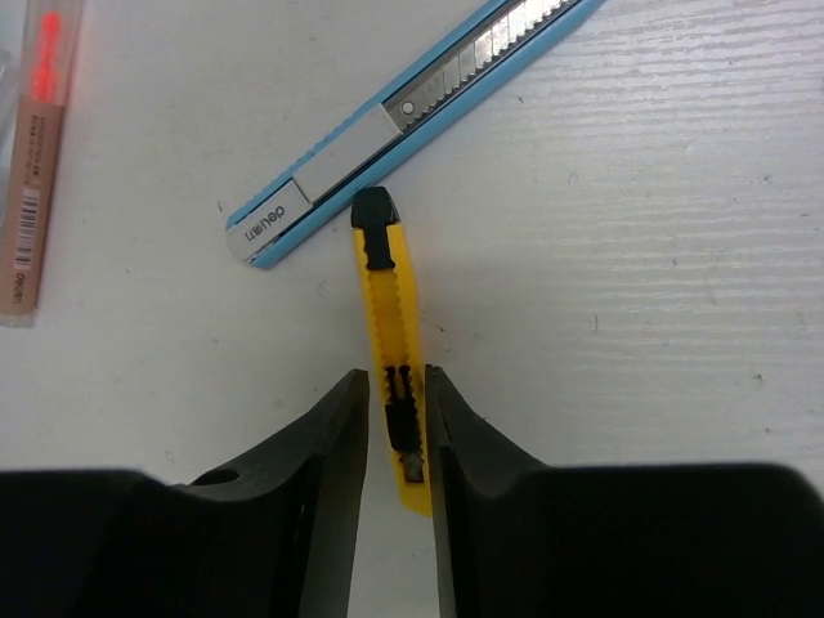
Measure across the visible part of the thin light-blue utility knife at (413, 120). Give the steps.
True size ≈ 1.8 cm
Opposite edges: (387, 86), (429, 141)
Apparent size = √((429 − 387)² + (141 − 86)²) = 69 px
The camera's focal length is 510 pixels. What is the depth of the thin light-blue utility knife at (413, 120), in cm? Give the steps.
Distance = focal length × true size ÷ apparent size = 510 × 1.8 ÷ 69 = 13.3 cm
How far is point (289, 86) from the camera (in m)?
0.15
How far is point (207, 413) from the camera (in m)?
0.18
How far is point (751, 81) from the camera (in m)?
0.12
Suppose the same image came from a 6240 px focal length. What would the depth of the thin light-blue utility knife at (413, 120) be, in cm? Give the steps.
Distance = focal length × true size ÷ apparent size = 6240 × 1.8 ÷ 69 = 162.8 cm
